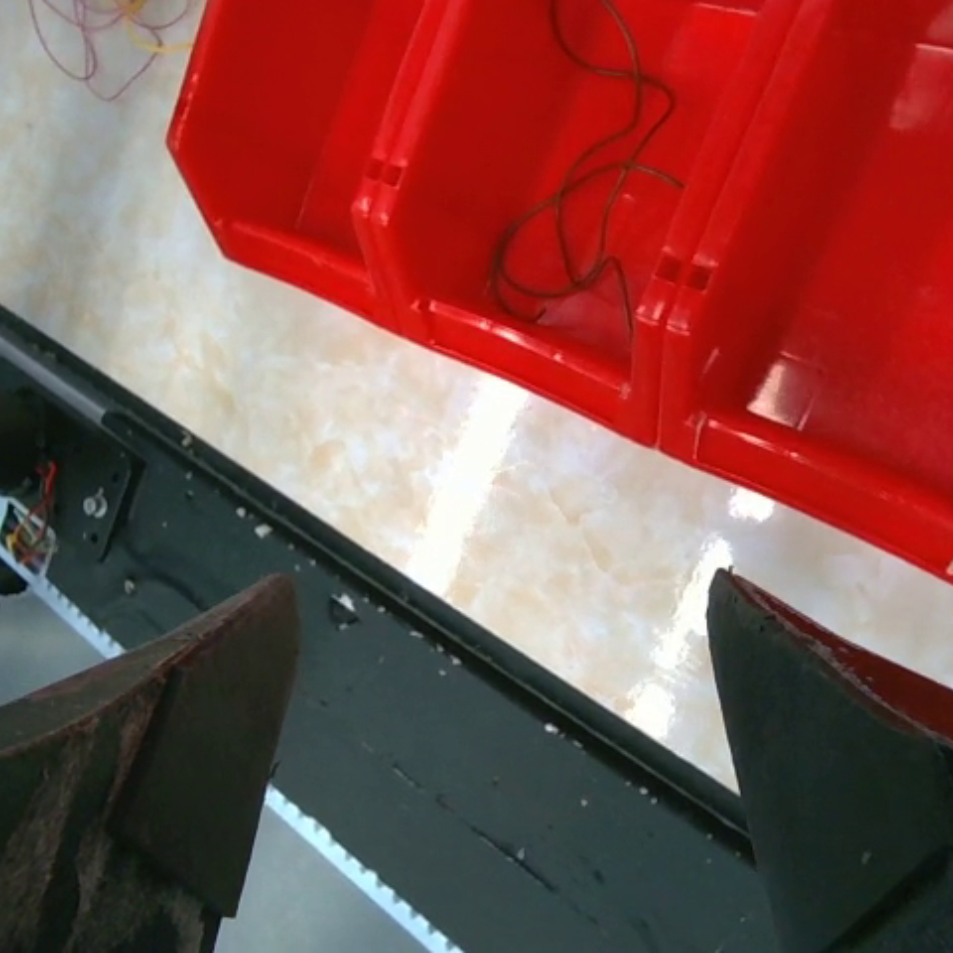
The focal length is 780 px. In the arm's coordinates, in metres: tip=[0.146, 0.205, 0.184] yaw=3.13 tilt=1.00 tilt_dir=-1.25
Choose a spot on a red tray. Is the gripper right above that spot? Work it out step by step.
Red tray: at (914, 336)
Spot straight below the gripper: (709, 556)
Error right in the picture: about 0.074 m
Error up in the picture: about 0.080 m
Picture right, in the arm's axes = (cos(yaw), sin(yaw)) = (cos(3.13), sin(3.13)) = (-1.000, 0.012)
Picture up, in the arm's axes = (-sin(yaw), cos(yaw)) = (-0.012, -1.000)
Move = error right * picture right + error up * picture up = 0.074 * (-1.000, 0.012) + 0.080 * (-0.012, -1.000) = (-0.075, -0.079) m
Target = tip + move = (0.146, 0.205) + (-0.075, -0.079) = (0.071, 0.126) m
Length of the move = sqrt((-0.075)^2 + (-0.079)^2) = 0.109 m
Lined up (within 0.02 m)? 0.109 >= 0.02, so no
